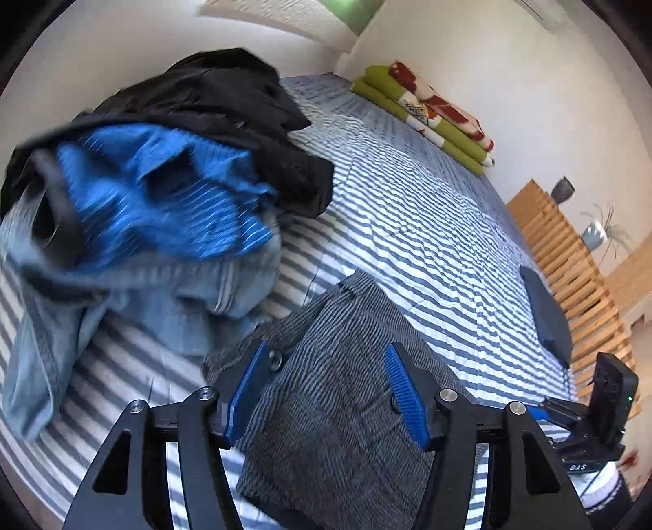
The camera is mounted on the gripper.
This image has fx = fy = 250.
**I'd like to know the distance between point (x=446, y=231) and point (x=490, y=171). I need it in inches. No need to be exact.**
57in

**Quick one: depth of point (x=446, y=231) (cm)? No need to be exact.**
49cm

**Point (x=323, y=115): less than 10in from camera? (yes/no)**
no

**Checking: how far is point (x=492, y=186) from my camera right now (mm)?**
1290mm

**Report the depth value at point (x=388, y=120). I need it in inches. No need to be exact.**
39in

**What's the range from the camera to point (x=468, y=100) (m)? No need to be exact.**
1.13m

